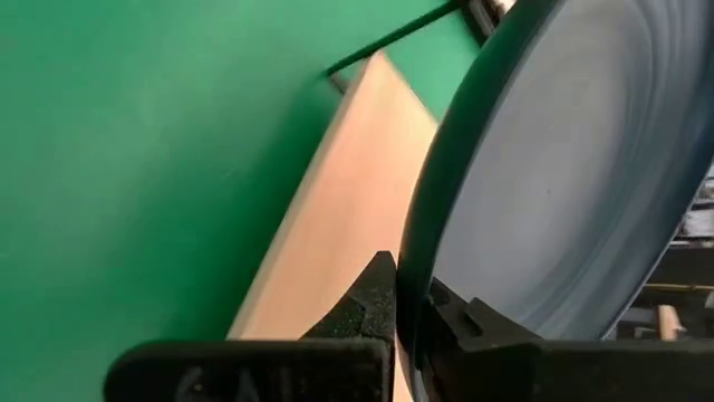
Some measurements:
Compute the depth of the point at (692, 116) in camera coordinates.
Approx. 173 millimeters
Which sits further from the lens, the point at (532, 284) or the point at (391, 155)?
The point at (391, 155)
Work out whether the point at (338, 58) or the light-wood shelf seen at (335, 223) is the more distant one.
The point at (338, 58)
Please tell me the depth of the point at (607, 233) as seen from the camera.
Approx. 180 millimeters
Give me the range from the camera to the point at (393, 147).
Approx. 221 millimeters
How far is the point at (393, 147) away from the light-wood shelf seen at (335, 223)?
Approx. 67 millimeters
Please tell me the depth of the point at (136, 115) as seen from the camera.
Approx. 160 millimeters
